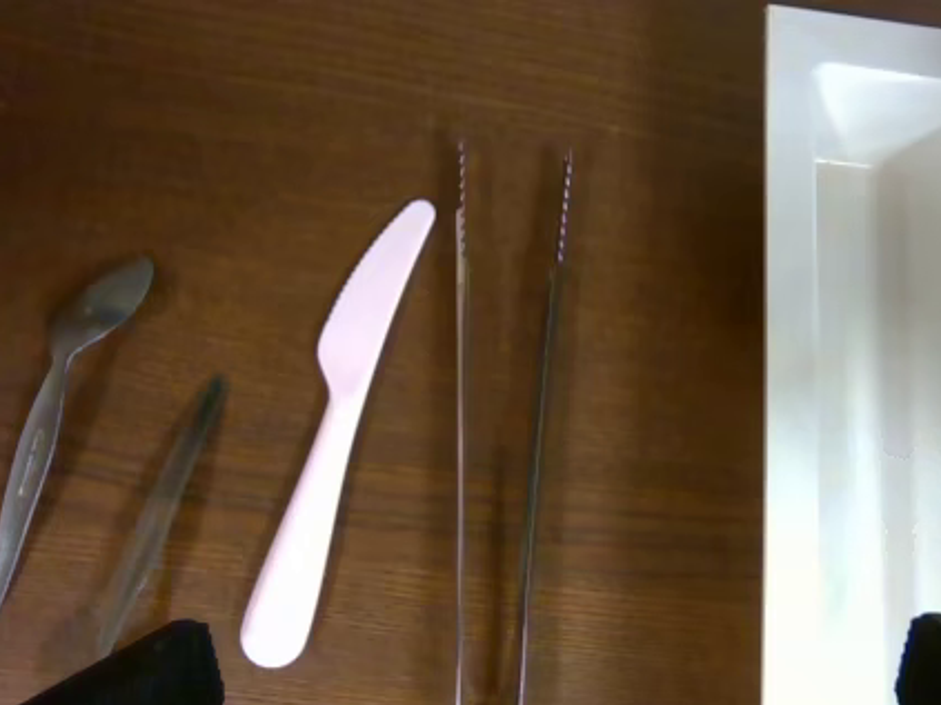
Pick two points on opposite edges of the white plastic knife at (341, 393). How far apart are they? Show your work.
True size ≈ 16.4 cm
Edge pixels: (260, 665), (394, 218)
Size in pixels = √((394 − 260)² + (665 − 218)²) = 467 px
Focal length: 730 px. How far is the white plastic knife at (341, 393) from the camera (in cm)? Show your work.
Depth = focal length × true size ÷ size in pixels = 730 × 16.4 ÷ 467 = 25.6 cm
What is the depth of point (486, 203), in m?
0.28
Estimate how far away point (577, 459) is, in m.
0.27
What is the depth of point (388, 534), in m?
0.25
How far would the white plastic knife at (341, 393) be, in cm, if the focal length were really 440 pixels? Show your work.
Depth = focal length × true size ÷ size in pixels = 440 × 16.4 ÷ 467 = 15.5 cm
